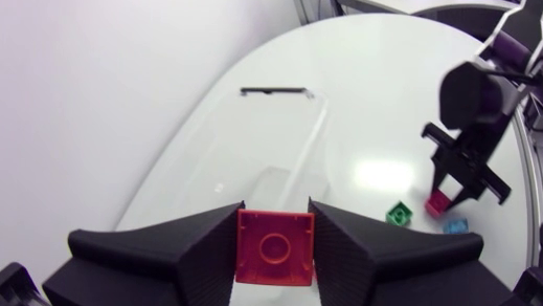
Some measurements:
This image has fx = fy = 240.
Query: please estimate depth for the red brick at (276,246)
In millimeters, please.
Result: 94 mm
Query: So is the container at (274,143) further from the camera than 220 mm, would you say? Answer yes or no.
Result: yes
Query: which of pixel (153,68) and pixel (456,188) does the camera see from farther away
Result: pixel (153,68)
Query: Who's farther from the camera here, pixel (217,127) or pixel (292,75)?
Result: pixel (292,75)
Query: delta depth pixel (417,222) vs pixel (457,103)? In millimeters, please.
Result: 133 mm
